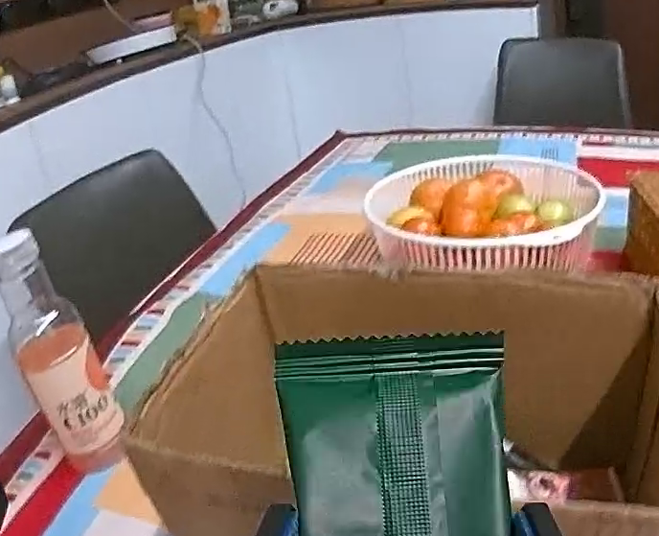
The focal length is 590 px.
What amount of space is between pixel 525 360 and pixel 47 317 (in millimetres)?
328

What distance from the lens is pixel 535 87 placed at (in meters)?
1.574

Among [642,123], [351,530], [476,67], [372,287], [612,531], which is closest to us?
[351,530]

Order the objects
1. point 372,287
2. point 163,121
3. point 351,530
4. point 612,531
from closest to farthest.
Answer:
point 351,530, point 612,531, point 372,287, point 163,121

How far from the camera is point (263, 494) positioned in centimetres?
20.7

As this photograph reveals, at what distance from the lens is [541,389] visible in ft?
1.027

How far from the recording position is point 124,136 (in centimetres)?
134.3

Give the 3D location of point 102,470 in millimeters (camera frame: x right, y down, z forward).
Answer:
(-189, 156, 437)

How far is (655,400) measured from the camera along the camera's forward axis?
0.258 metres

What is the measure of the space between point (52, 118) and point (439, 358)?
1.228m

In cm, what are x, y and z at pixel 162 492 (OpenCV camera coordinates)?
(-7.5, 9.5, 23.8)

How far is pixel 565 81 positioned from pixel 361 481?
1.682 m

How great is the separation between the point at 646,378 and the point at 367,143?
94.8 centimetres

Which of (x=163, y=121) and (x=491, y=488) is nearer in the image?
(x=491, y=488)

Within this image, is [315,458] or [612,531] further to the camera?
[612,531]

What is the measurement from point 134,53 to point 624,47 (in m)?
1.808

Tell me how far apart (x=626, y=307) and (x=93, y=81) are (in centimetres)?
127.3

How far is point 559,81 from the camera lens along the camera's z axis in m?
1.550

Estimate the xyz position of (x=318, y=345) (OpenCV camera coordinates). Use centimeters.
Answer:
(-0.2, 1.7, 12.7)

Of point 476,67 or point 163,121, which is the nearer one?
point 163,121

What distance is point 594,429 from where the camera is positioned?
0.312m

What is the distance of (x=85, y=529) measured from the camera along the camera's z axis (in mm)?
380

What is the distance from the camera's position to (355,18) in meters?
1.929
